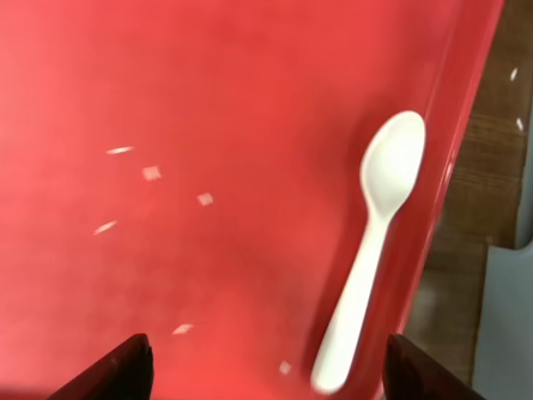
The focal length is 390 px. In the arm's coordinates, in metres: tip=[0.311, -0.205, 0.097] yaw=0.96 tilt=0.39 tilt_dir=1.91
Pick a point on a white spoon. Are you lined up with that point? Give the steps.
White spoon: pixel (392, 161)
Spot straight below the gripper: (220, 253)
Gap right in the image ≈ 0.088 m
Gap up in the image ≈ 0.048 m
Image right, in the arm's axes = (cos(yaw), sin(yaw)) = (cos(0.96), sin(0.96)) = (0.574, 0.819)
Image up, in the arm's axes = (-sin(yaw), cos(yaw)) = (-0.819, 0.574)
Move = gap right × image right + gap up × image up = 0.088 × (0.574, 0.819) + 0.048 × (-0.819, 0.574) = (0.011, 0.100) m
New position = tip + move = (0.311, -0.205) + (0.011, 0.100) = (0.322, -0.105) m
Length of the move = √(0.011² + 0.100²) = 0.101 m
Lined up (within 0.02 m)? 0.101 ≥ 0.02, so no
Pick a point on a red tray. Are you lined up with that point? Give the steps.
Red tray: pixel (244, 90)
Spot straight below the gripper: (220, 253)
Gap right in the image ≈ 0.012 m
Gap up in the image ≈ 0.080 m
Image right, in the arm's axes = (cos(yaw), sin(yaw)) = (cos(0.96), sin(0.96)) = (0.574, 0.819)
Image up, in the arm's axes = (-sin(yaw), cos(yaw)) = (-0.819, 0.574)
Move = gap right × image right + gap up × image up = 0.012 × (0.574, 0.819) + 0.080 × (-0.819, 0.574) = (-0.059, 0.056) m
New position = tip + move = (0.311, -0.205) + (-0.059, 0.056) = (0.252, -0.149) m
Length of the move = √((-0.059)² + 0.056²) = 0.081 m
Lined up (within 0.02 m)? 0.081 ≥ 0.02, so no
